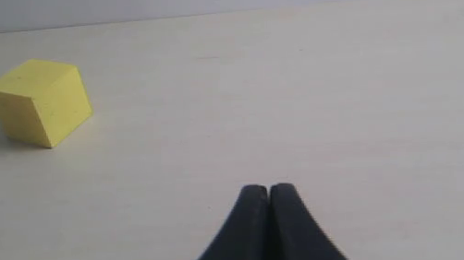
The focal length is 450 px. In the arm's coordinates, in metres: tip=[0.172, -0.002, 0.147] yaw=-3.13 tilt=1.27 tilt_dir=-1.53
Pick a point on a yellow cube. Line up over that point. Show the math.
Yellow cube: pixel (39, 100)
Spot straight below the gripper: below the picture
Offset right in the picture ≈ -0.214 m
Offset up in the picture ≈ 0.249 m
Picture right, in the arm's axes = (cos(yaw), sin(yaw)) = (cos(-3.13), sin(-3.13)) = (-1.000, -0.012)
Picture up, in the arm's axes = (-sin(yaw), cos(yaw)) = (0.012, -1.000)
Move = offset right × picture right + offset up × picture up = -0.214 × (-1.000, -0.012) + 0.249 × (0.012, -1.000) = (0.217, -0.246) m
New position = tip + move = (0.172, -0.002) + (0.217, -0.246) = (0.389, -0.248) m
Distance to move = √(0.217² + (-0.246)²) = 0.328 m
Lined up before the move (within 0.02 m)? 0.328 ≥ 0.02, so no
